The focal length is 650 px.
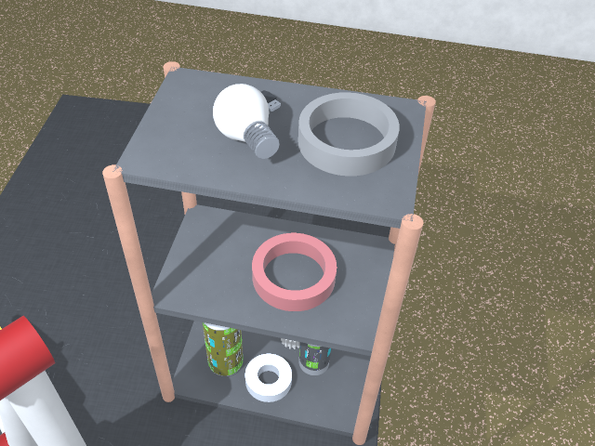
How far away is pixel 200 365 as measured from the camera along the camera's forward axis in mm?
972

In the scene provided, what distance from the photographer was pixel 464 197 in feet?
7.373

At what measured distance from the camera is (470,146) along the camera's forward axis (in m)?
2.422

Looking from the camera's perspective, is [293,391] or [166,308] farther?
[293,391]

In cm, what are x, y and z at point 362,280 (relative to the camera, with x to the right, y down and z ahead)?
(8.0, 7.1, 81.1)

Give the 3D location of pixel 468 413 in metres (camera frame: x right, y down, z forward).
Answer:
(0.444, 0.496, 1.726)

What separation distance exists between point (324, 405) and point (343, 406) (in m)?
0.027

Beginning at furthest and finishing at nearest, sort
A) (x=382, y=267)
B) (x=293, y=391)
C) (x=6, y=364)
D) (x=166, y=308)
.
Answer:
1. (x=293, y=391)
2. (x=382, y=267)
3. (x=166, y=308)
4. (x=6, y=364)

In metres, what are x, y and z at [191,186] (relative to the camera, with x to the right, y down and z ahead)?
(-0.098, -0.034, 0.600)

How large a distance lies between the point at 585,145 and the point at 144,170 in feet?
7.218

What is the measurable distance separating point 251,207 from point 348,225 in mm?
181

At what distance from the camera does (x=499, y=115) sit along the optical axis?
2544mm

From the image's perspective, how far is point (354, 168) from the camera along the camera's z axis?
0.605 meters

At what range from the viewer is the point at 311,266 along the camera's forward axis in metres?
0.822

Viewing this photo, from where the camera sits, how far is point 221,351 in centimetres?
90.6

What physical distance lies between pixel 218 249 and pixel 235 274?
4.6 centimetres

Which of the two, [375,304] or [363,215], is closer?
[363,215]

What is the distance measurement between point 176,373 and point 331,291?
1.027 ft

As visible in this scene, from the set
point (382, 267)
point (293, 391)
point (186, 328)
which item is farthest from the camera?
point (186, 328)

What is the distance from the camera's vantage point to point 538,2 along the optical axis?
266.1 cm

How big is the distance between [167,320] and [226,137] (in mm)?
482

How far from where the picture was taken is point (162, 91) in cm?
69.0
